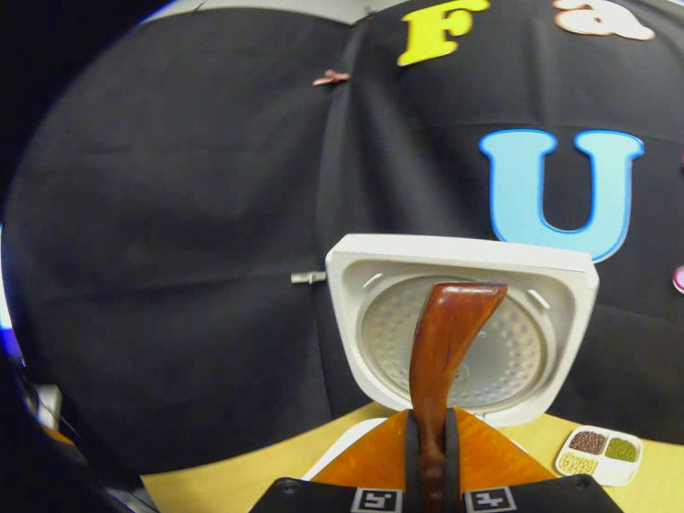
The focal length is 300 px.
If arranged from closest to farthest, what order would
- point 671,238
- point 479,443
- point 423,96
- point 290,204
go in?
point 479,443
point 671,238
point 423,96
point 290,204

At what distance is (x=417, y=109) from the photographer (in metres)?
0.625

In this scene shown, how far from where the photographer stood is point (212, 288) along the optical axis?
2.714 feet

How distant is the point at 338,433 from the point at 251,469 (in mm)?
192

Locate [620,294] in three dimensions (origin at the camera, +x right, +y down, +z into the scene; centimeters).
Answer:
(50.1, 7.1, 35.2)

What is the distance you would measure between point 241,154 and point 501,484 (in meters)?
0.915

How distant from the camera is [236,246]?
85.5 cm

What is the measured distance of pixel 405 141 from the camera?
649 millimetres

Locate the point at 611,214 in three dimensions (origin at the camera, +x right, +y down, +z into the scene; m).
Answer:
(0.472, -0.103, 0.358)

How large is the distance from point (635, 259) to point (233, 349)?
107.6cm

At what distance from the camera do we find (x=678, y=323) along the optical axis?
0.789ft

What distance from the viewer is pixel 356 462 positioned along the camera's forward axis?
0.084 meters

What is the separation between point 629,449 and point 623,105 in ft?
2.449

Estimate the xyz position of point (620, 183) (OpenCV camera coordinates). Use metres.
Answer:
(0.478, -0.171, 0.332)

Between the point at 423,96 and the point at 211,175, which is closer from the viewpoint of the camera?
the point at 423,96

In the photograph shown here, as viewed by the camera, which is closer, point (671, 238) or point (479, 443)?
point (479, 443)

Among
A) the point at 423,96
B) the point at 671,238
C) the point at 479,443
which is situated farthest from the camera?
the point at 423,96

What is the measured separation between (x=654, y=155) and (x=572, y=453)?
638 millimetres

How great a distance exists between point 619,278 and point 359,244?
0.492m

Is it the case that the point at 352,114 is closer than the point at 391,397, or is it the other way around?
the point at 391,397

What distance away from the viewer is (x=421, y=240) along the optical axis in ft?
0.802

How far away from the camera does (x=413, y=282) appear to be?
0.246 metres

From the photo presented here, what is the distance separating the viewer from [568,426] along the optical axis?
1.105ft
